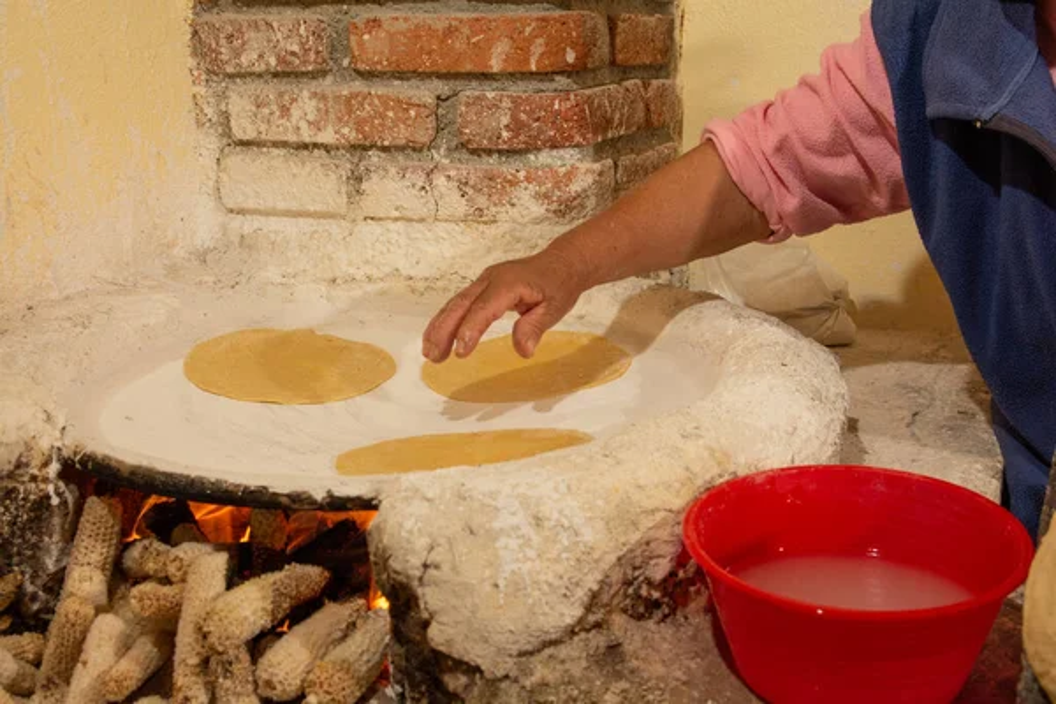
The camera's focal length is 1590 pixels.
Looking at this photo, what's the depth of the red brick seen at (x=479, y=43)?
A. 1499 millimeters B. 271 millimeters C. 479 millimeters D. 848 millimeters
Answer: A.
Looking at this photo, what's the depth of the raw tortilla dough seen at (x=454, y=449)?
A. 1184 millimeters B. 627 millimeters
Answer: A.
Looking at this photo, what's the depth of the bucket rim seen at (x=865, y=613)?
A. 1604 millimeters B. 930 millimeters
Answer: B.
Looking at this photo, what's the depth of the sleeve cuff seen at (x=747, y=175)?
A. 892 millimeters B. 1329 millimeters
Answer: B.
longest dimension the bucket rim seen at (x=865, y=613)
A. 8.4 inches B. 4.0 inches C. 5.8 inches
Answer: A.
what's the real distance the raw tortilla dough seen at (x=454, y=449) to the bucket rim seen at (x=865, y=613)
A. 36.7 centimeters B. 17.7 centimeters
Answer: A.
